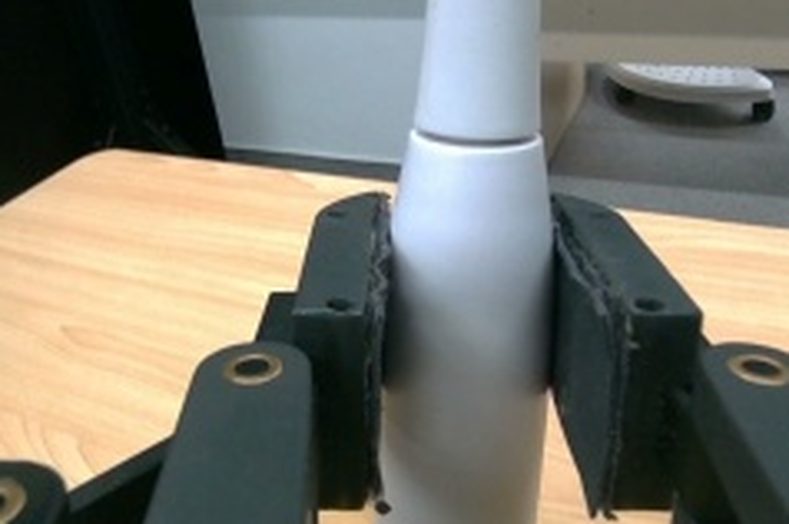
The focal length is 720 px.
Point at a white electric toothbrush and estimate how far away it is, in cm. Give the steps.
Location: (472, 220)
Edges: (395, 206), (547, 213)
Apparent size = sqrt((547 - 395)**2 + (213 - 206)**2) = 152 px
Real size ~ 2.0 cm
Depth = focal length * real size / apparent size = 720 * 2.0 / 152 = 9.5 cm
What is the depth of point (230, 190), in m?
0.484
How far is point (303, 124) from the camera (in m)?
1.634
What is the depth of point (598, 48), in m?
1.312
